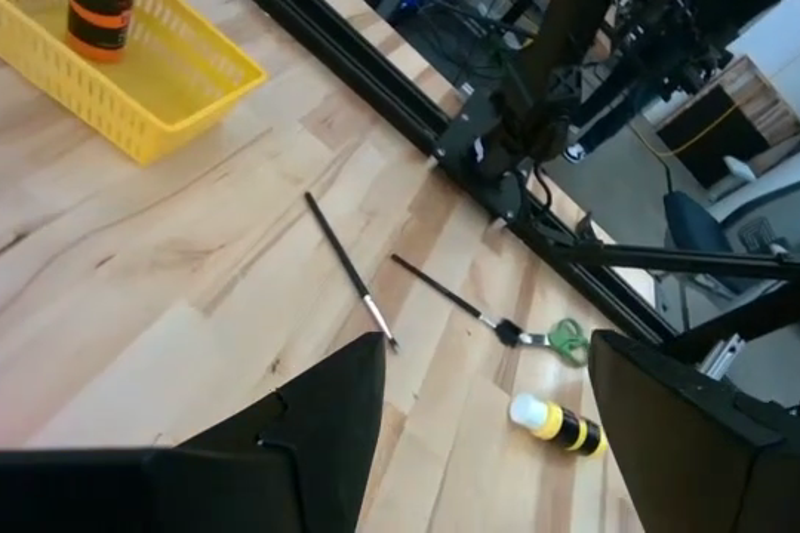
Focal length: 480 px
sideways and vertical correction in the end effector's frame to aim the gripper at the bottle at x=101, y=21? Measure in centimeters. left 24.8 centimeters, then up 10.5 centimeters
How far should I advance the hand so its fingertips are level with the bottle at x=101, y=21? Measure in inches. 10.3 inches
